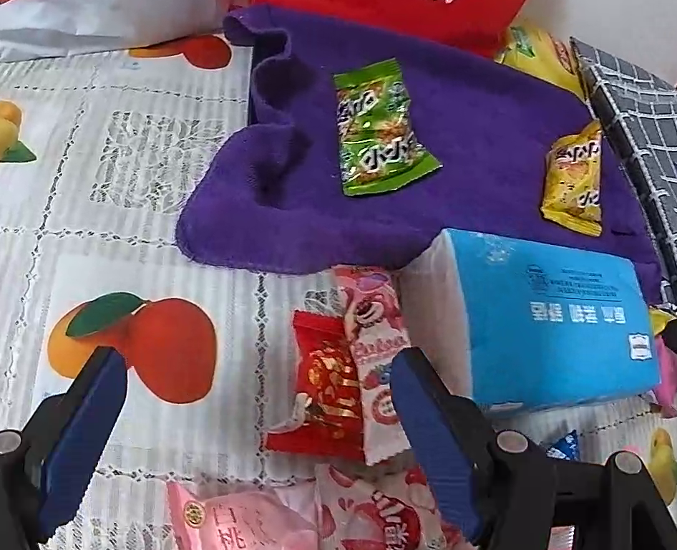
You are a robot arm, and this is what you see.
Prompt: what is distance between pixel (133, 220) and pixel (600, 6)
I need it in mm. A rough figure will do. Just the number.
Response: 586

Prompt: what is distance between pixel (292, 404) and pixel (501, 373)
I need it in mm. A rough figure will do. Just the number.
Response: 96

Prompt: what is distance between pixel (244, 461) and pixel (406, 500)
I need it in mm. A rough figure will do. Just the number.
Response: 74

Prompt: Is the camera more than 100mm away from pixel (406, 500)?
Response: yes

